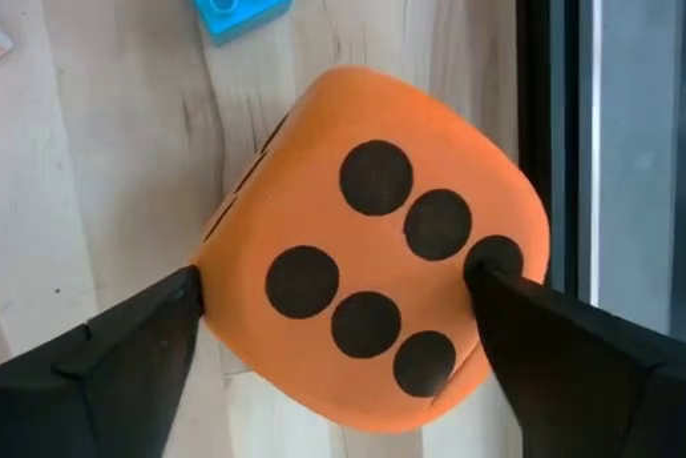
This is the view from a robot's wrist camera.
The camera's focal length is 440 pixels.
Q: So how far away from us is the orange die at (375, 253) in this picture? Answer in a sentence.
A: From the look of it, the orange die at (375, 253) is 9.6 centimeters from the camera.
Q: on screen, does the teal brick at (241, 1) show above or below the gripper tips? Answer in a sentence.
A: In the photo, the teal brick at (241, 1) is above the gripper tips.
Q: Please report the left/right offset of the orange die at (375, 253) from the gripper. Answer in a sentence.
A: In the left-right direction, the orange die at (375, 253) is displaced from the claw by 0.5 centimeters to the right.
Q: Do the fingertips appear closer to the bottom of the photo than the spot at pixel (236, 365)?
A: No.
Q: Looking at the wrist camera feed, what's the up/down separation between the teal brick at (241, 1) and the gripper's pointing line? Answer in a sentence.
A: From the hand camera's perspective, the teal brick at (241, 1) is offset from the gripper centerline by 7.0 centimeters up.
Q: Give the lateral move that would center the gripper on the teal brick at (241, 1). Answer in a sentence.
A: To line the gripper up with the teal brick at (241, 1), it needs to move 2.9 centimeters to the left.
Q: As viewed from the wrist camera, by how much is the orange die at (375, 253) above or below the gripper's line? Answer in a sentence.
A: In the gripper's frame, the orange die at (375, 253) sits relative to its pointing line, up or down, at 1.4 centimeters up.
